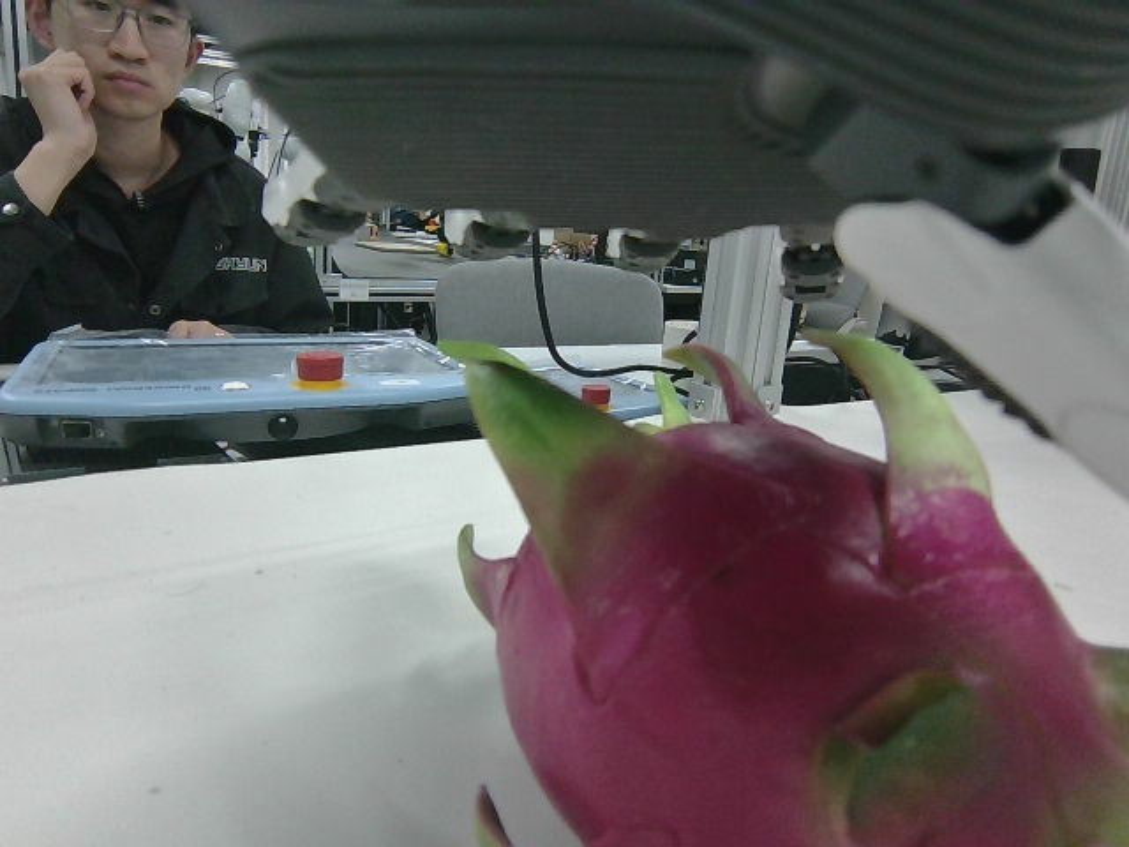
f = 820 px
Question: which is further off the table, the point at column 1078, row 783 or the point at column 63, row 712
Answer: the point at column 1078, row 783

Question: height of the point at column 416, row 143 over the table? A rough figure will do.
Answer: 142 mm

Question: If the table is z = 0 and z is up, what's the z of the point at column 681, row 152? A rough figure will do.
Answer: 144 mm

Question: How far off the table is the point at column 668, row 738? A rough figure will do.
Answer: 59 mm

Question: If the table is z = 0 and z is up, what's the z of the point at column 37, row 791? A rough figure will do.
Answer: 0 mm

